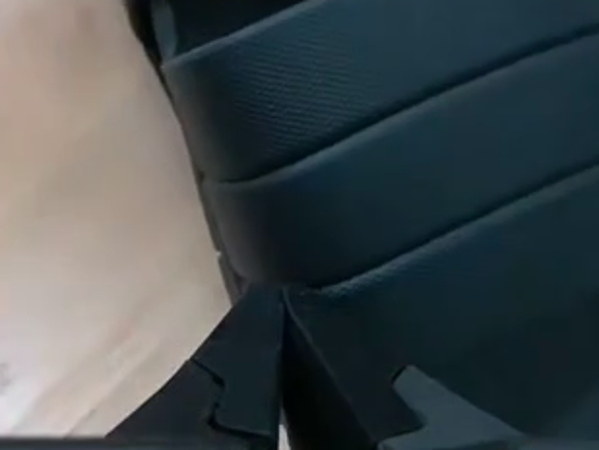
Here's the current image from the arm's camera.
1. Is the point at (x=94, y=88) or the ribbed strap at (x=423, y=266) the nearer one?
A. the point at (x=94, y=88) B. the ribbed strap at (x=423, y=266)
B
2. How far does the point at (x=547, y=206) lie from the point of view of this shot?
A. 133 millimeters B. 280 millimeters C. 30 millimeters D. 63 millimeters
A
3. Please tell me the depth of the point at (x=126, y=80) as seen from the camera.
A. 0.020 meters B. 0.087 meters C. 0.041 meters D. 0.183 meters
D
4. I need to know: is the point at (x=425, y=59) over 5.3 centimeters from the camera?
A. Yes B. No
A
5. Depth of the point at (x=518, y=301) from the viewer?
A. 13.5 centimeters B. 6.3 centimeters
A
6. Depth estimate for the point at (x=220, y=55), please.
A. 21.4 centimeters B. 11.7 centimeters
B
